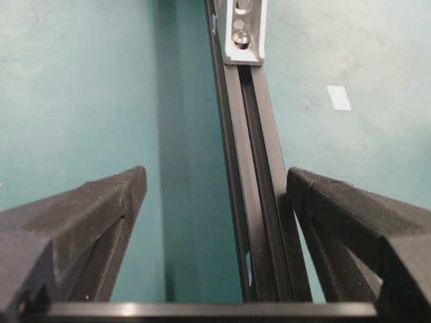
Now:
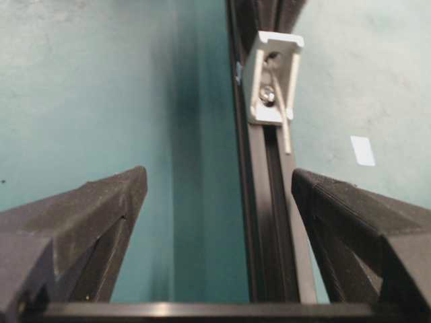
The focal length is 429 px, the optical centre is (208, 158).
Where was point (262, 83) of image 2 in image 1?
[235, 28]
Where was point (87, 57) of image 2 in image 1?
[72, 25]
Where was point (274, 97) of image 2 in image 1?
[247, 40]
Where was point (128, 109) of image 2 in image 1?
[114, 68]
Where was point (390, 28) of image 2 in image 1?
out of view
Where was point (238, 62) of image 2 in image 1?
[213, 15]
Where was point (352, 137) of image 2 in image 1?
[328, 86]
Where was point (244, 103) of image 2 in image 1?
[220, 48]
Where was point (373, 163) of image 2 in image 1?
[349, 108]
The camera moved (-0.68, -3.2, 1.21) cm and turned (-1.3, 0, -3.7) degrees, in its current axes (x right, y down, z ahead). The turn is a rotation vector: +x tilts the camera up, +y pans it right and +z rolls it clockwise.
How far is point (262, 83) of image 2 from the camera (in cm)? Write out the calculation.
Match in image 1: (235, 28)
Lens distortion: small
Corrected for the turn = (235, 28) rotated by (1.3, 0, 3.7) degrees = (244, 19)
Disparity in y = 19 - 83 = -64 px
Pixels from centre = 19 - 158 = -139 px
Depth = (focal length * move down - pixels from centre * move ahead) / disparity = (429 * (-3.2) - (-139) * 1.21) / (-64) = (-1372.8 - (-168.19)) / (-64) = -1204.61 / (-64) = 18.8 cm
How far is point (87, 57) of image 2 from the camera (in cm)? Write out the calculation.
Match in image 1: (72, 25)
Lens distortion: small
Corrected for the turn = (72, 25) rotated by (1.3, 0, 3.7) degrees = (80, 6)
Disparity in y = 6 - 57 = -51 px
Pixels from centre = 6 - 158 = -152 px
Depth = (focal length * move down - pixels from centre * move ahead) / disparity = (429 * (-3.2) - (-152) * 1.21) / (-51) = (-1372.8 - (-183.92)) / (-51) = -1188.88 / (-51) = 23.3 cm
